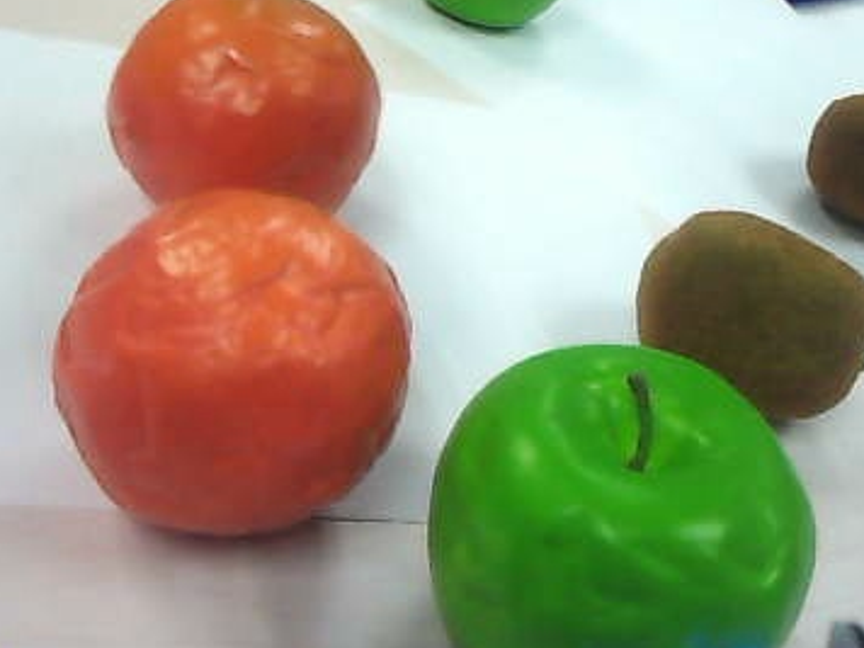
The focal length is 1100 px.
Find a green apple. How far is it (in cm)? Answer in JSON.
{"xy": [622, 527], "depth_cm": 20.5}
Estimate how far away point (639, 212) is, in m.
0.421
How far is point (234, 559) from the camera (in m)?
0.252
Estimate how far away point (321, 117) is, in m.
0.309
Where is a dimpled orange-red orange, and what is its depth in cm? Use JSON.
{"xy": [234, 340], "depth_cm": 22.6}
